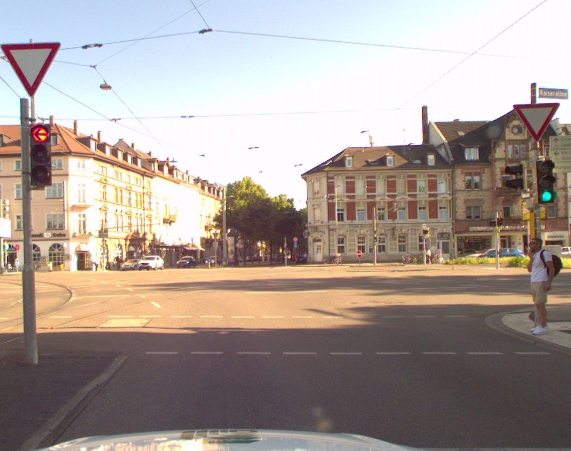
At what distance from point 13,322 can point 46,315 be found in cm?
99

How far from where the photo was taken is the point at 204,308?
11.9 m

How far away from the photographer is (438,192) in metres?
61.2

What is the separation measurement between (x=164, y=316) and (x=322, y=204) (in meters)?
50.0

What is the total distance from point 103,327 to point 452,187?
191 ft

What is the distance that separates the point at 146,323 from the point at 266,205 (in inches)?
2400

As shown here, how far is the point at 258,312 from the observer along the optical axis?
11305mm

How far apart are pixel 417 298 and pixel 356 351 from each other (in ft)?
27.1

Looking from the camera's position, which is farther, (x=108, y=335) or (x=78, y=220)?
(x=78, y=220)

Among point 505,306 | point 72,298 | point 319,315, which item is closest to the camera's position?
point 319,315

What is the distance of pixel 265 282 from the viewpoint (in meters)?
21.9

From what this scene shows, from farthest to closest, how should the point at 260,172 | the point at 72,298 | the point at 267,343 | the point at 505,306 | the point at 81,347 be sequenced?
the point at 260,172
the point at 72,298
the point at 505,306
the point at 267,343
the point at 81,347

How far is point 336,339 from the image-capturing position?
8178 mm

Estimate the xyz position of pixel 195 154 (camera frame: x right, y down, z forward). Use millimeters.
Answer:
(-3725, -2822, 18848)

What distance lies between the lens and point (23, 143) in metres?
5.85

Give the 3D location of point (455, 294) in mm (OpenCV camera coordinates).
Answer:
(5312, 2214, 16193)

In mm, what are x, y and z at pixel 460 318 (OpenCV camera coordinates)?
(3719, 2029, 11005)

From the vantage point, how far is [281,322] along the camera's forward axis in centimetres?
991

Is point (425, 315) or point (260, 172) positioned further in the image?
point (260, 172)

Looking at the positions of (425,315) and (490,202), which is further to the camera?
(490,202)

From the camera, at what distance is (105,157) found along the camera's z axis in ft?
193

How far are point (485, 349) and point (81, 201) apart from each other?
5594 cm

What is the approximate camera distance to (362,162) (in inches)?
2411
